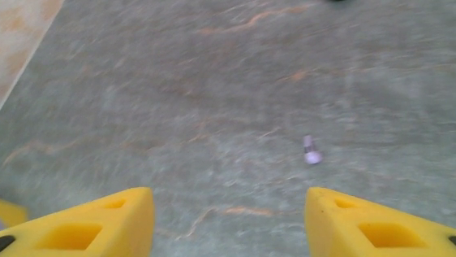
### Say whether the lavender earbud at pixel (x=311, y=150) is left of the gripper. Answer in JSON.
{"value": false}

